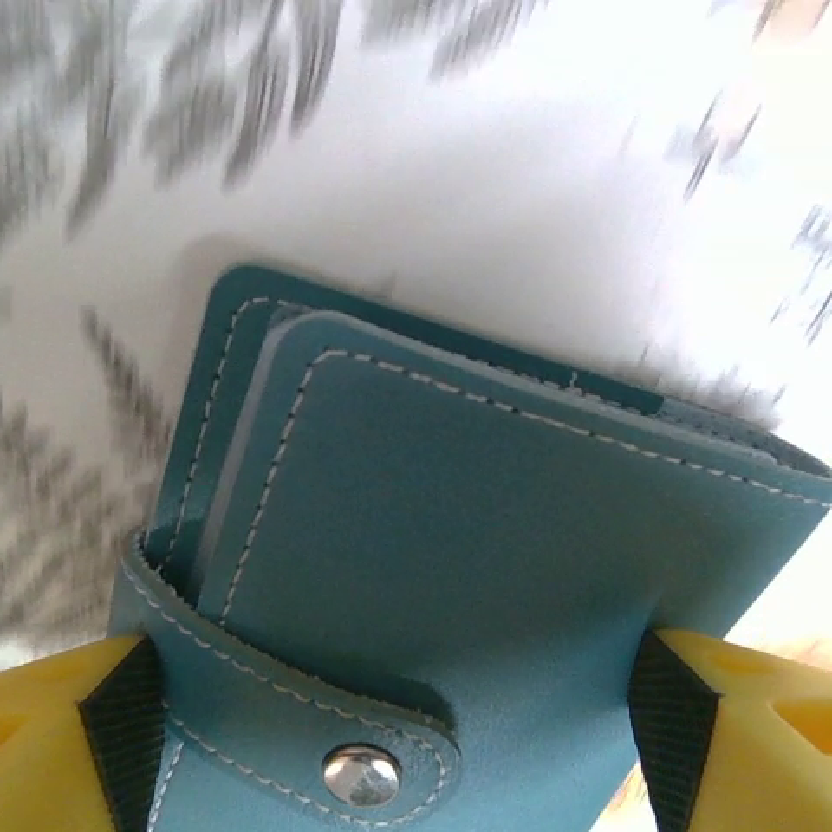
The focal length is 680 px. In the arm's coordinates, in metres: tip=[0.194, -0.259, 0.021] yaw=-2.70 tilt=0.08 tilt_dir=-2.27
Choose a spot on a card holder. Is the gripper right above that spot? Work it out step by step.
Card holder: pixel (482, 555)
Going straight down, the gripper lands at: (396, 664)
Gap right in the picture ≈ 0.010 m
Gap up in the picture ≈ 0.022 m
Picture right, in the arm's axes = (cos(yaw), sin(yaw)) = (cos(-2.70), sin(-2.70)) = (-0.904, -0.427)
Picture up, in the arm's axes = (-sin(yaw), cos(yaw)) = (0.427, -0.904)
Move = gap right * picture right + gap up * picture up = 0.010 * (-0.904, -0.427) + 0.022 * (0.427, -0.904) = (0.000, -0.024) m
New position = tip + move = (0.194, -0.259) + (0.000, -0.024) = (0.194, -0.283) m
Distance to move = sqrt(0.000^2 + (-0.024)^2) = 0.024 m
Lined up (within 0.02 m)? 0.024 >= 0.02, so no
